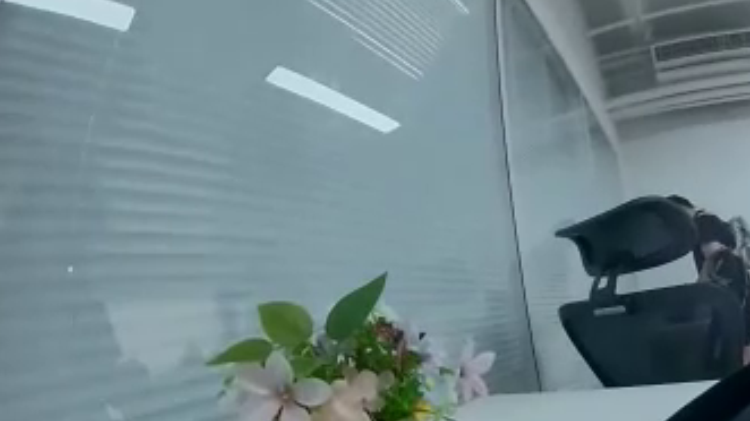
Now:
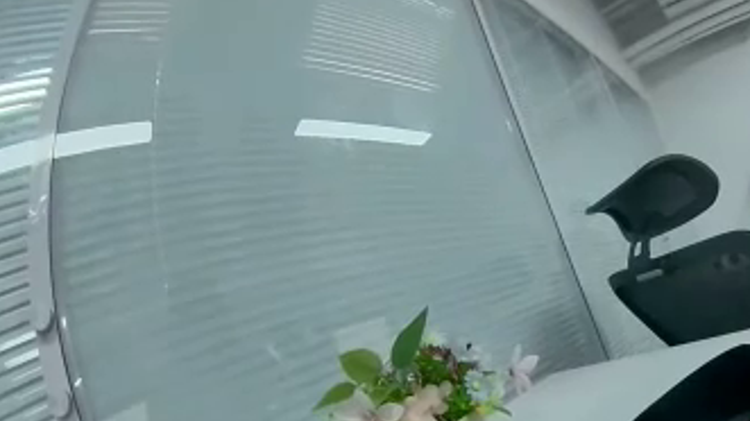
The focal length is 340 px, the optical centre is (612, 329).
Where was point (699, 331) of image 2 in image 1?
[638, 378]
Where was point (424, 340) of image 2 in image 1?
[375, 311]
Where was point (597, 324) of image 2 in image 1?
[536, 353]
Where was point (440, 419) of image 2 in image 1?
[372, 418]
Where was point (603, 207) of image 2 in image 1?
[574, 233]
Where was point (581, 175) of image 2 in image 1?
[546, 204]
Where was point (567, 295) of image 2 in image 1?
[511, 316]
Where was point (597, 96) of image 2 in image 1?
[576, 134]
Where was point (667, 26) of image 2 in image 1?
[654, 89]
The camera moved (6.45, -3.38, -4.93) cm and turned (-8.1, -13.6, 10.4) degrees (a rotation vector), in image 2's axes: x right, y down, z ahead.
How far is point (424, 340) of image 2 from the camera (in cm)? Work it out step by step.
Match in image 1: (375, 311)
Lens distortion: too large to triangulate
Depth by eye ≈ 33.8 cm
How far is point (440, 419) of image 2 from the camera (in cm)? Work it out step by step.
Match in image 1: (372, 418)
Lens distortion: too large to triangulate
Depth by eye ≈ 35.3 cm
